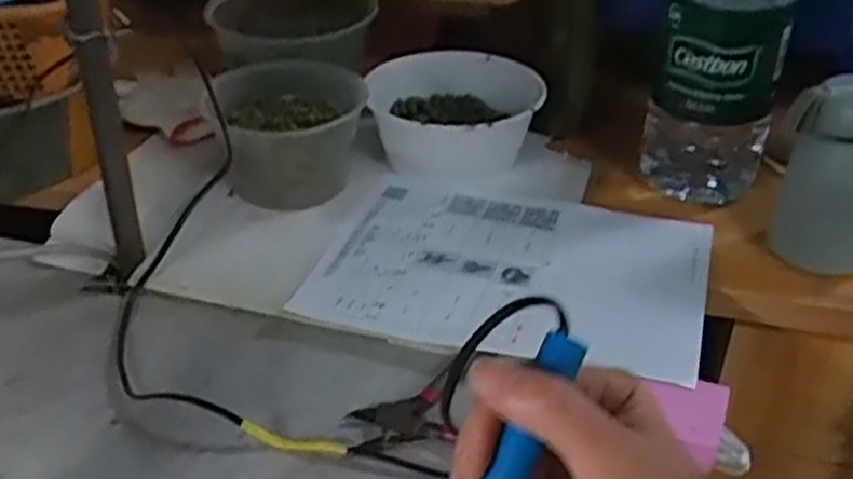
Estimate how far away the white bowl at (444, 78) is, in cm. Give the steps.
Endpoints: (367, 102), (545, 102)
Physical span ≈ 18.0 cm
Span in pixels = 545 - 367 = 178 px
Focal length ≈ 820 px
Depth = focal length × physical span / span in pixels = 820 × 18.0 / 178 = 82.9 cm
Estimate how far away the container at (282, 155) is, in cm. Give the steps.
Endpoints: (213, 92), (367, 92)
Physical span ≈ 14.4 cm
Span in pixels = 367 - 213 = 154 px
Depth = focal length × physical span / span in pixels = 820 × 14.4 / 154 = 76.7 cm
